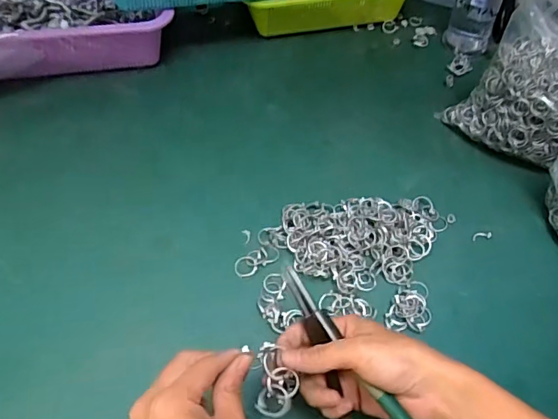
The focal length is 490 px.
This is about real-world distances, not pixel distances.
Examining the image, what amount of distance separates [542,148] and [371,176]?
0.638 feet

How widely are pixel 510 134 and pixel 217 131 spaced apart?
343mm

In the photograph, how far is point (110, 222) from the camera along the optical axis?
537 mm

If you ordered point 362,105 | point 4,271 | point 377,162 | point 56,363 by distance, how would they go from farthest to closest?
point 362,105, point 377,162, point 4,271, point 56,363

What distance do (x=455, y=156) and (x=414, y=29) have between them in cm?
25.9

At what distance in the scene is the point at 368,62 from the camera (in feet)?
2.275

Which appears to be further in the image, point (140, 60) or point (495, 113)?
point (140, 60)

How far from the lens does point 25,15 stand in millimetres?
648

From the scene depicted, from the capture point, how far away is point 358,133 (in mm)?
613

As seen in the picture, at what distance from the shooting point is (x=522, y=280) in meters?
0.479

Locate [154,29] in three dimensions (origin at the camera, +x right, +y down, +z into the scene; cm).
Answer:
(-15.2, -22.5, 63.9)

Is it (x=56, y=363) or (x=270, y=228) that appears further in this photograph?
(x=270, y=228)

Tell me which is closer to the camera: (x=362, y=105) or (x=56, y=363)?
(x=56, y=363)

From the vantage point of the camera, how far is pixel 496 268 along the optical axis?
48.8cm

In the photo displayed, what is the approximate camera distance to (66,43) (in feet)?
2.062

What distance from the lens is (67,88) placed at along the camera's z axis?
0.649m

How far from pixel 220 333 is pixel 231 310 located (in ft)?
0.082

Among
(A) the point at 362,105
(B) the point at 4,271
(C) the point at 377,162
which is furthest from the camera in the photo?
(A) the point at 362,105

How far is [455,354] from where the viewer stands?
426 mm

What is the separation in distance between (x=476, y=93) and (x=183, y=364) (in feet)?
1.508

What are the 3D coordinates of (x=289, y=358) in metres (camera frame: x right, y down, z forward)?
(0.008, 0.101, 0.332)

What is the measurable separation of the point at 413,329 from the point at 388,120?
11.41 inches

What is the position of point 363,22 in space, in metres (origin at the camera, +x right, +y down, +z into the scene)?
(0.128, -0.278, 0.727)
